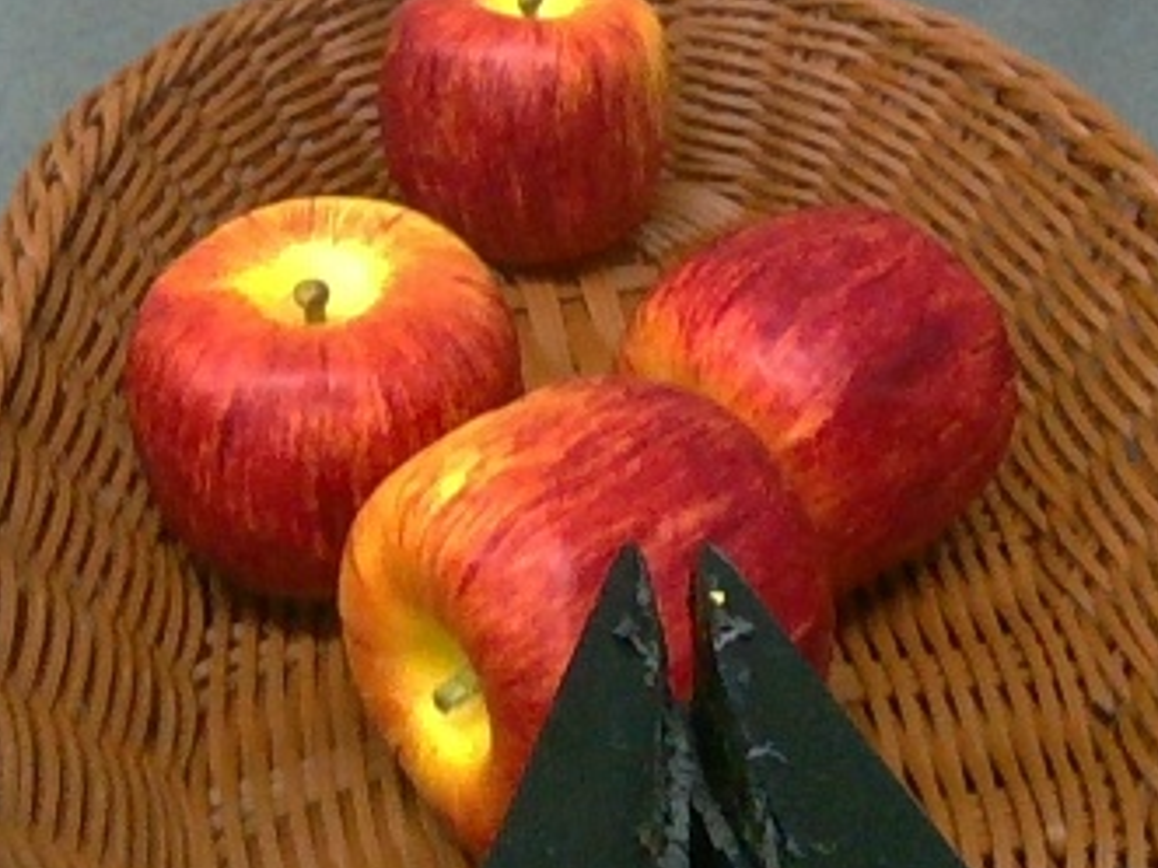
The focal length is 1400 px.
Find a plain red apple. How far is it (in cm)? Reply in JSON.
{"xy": [323, 337], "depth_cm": 22.8}
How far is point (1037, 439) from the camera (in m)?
0.288
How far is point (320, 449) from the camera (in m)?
0.221
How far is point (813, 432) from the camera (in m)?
0.226
